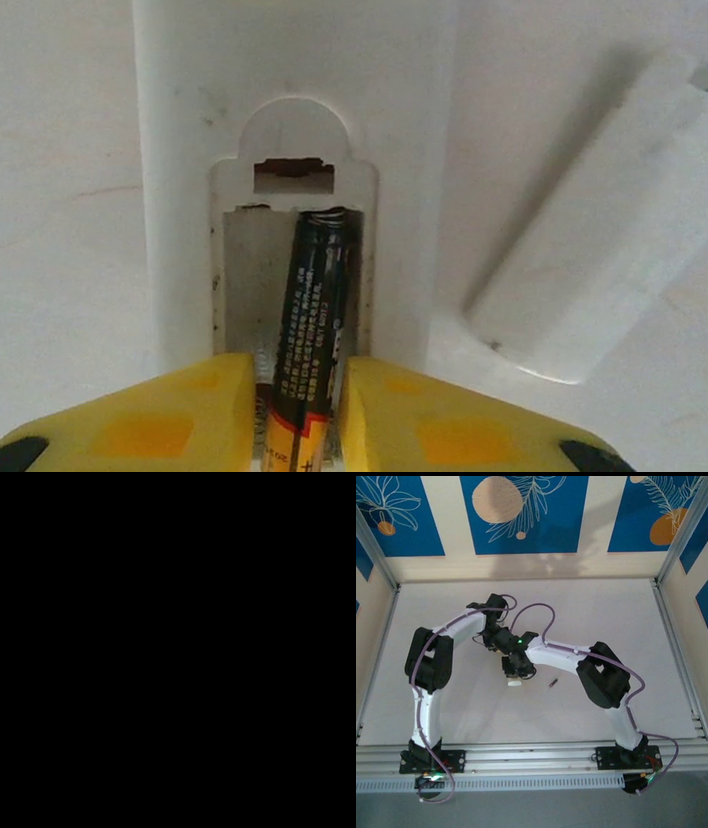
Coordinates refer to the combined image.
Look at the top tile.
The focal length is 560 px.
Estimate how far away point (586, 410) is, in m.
0.11
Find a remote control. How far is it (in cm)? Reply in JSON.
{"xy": [291, 34], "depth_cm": 7.5}
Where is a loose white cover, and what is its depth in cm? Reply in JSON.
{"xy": [610, 260], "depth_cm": 9.5}
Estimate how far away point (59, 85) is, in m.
0.11
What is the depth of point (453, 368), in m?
0.11
